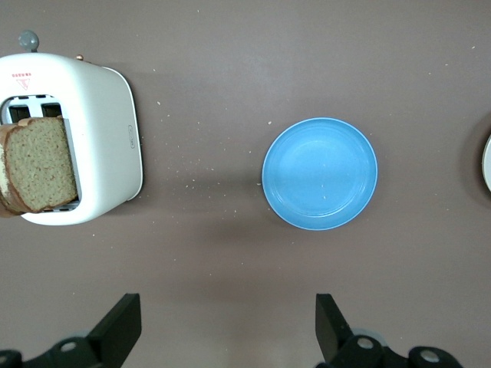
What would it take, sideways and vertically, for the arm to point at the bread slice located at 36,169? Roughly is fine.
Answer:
23cm left and 7cm up
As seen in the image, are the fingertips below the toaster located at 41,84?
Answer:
Yes
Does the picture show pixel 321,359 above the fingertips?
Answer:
No
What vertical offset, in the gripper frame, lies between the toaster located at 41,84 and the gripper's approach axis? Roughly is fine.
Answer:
17cm up
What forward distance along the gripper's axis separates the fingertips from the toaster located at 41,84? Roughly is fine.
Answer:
Roughly 21cm
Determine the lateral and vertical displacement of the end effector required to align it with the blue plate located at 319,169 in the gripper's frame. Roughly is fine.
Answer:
14cm right and 6cm up
